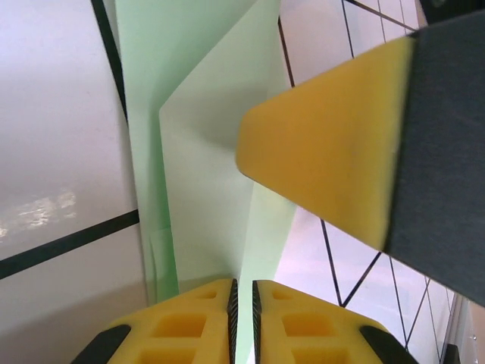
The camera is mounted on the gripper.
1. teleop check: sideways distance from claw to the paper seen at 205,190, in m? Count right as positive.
-0.015
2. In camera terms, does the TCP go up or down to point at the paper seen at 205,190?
up
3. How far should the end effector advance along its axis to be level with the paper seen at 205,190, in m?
0.028
